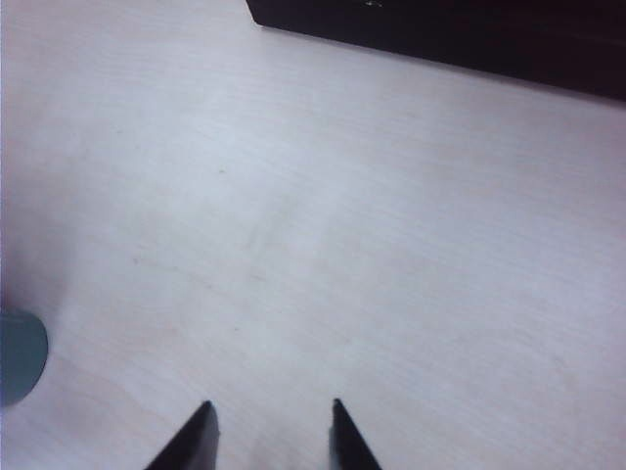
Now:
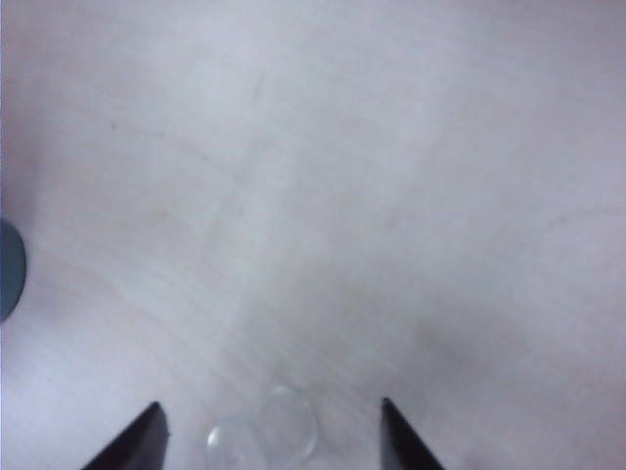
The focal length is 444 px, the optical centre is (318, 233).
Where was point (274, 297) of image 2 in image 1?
[261, 399]
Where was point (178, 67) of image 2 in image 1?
[192, 219]
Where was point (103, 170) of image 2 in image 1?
[123, 295]
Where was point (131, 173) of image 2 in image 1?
[148, 298]
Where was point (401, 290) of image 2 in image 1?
[357, 392]
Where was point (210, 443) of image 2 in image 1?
out of view
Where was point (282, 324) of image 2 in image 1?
[267, 421]
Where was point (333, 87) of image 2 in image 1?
[308, 243]
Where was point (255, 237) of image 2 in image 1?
[248, 351]
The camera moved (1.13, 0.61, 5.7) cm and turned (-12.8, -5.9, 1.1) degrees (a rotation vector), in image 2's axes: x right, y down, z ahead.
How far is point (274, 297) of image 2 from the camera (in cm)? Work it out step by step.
Same point in image 1: (261, 399)
Lens distortion: small
Without the rotation = (261, 399) rotated by (12.8, 5.9, -1.1) degrees = (311, 293)
Disparity in x = 311 - 274 = 37 px
Pixels from centre = 311 - 318 = -7 px
Depth = (focal length · move right - pixels from centre · move ahead) / disparity = (444 · 1.13 - (-7) · 5.7) / 37 = (501.72 - (-39.9)) / 37 = 541.62 / 37 = 14.6 cm
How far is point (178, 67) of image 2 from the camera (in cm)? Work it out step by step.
Same point in image 1: (192, 219)
Lens distortion: small
Without the rotation = (192, 219) rotated by (12.8, 5.9, -1.1) degrees = (236, 121)
Disparity in x = 236 - 178 = 58 px
Pixels from centre = 236 - 318 = -82 px
Depth = (focal length · move right - pixels from centre · move ahead) / disparity = (444 · 1.13 - (-82) · 5.7) / 58 = (501.72 - (-467.4)) / 58 = 969.12 / 58 = 16.7 cm
